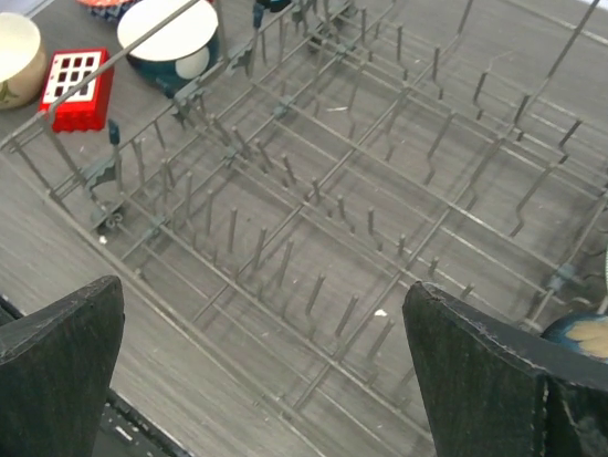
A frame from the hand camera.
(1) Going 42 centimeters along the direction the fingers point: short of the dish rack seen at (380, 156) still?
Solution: No
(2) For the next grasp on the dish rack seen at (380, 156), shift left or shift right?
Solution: Right
